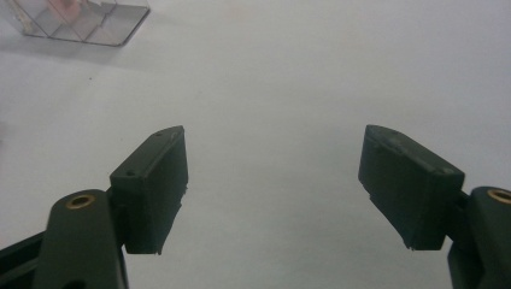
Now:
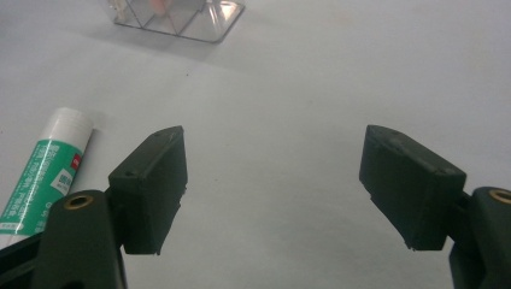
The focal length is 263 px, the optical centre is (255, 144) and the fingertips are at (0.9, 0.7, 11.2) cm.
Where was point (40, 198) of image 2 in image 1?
out of view
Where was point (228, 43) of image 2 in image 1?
[132, 45]
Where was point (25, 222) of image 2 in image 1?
out of view
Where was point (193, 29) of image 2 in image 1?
[98, 34]
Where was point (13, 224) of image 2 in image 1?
out of view
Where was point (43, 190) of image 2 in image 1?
out of view
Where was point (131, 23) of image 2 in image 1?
[40, 33]
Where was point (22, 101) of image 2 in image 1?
out of view
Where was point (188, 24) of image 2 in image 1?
[95, 30]
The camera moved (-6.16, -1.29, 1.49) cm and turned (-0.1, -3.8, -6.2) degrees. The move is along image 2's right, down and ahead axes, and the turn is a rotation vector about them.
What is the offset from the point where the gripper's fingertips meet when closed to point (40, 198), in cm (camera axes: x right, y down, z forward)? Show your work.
Match in image 1: out of view, so can't triangulate
Depth by eye ≈ 14.6 cm
Right of the camera ≈ -12.1 cm
Down from the camera ≈ 3.0 cm
From the fingertips = (right, down, depth) - fingertips = (-12.1, 3.0, 14.6) - (0.9, 0.7, 11.2) = (-13.0, 2.3, 3.4) cm
Between the fingers? no
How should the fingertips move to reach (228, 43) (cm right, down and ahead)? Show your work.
Match in image 1: (132, 45)
Lens distortion: small
Corrected for the turn = (132, 45) rotated by (0.1, 3.8, 6.2) degrees = (164, 36)
Shift in x = 164 - 228 = -64 px
Pixels from centre = 164 - 255 = -91 px
Depth = (focal length · move right - pixels from centre · move ahead) / shift = (263 · (-6.16) - (-91) · 1.49) / (-64) = (-1620.08 - (-135.59)) / (-64) = -1484.49 / (-64) = 23.2 cm
Right of the camera = (x - centre x) · depth / focal length = (228 - 255) · 23.2 / 263 = -2.4 cm
Down from the camera = (y - centre y) · depth / focal length = (43 - 144) · 23.2 / 263 = -8.9 cm
From the fingertips = (right, down, depth) - fingertips = (-2.4, -8.9, 23.2) - (0.9, 0.7, 11.2) = (-3.3, -9.6, 12.0) cm
Between the fingers? no
